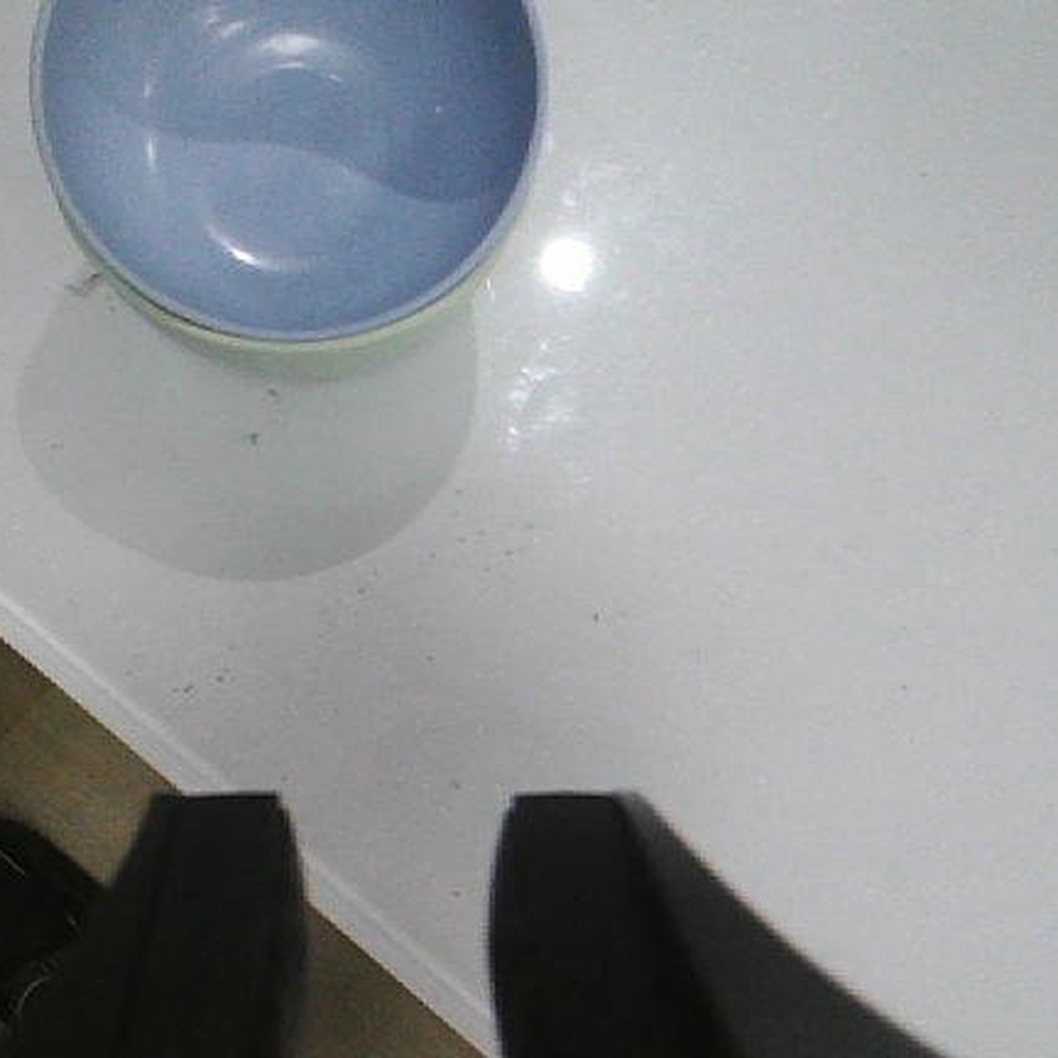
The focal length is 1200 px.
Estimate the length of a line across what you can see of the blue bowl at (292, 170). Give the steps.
True size ≈ 12.7 cm
Edge pixels: (50, 171), (525, 171)
Size in pixels = 525 − 50 = 475 px
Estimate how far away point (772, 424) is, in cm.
37.3
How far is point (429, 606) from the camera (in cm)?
35.4
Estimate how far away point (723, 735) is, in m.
0.343
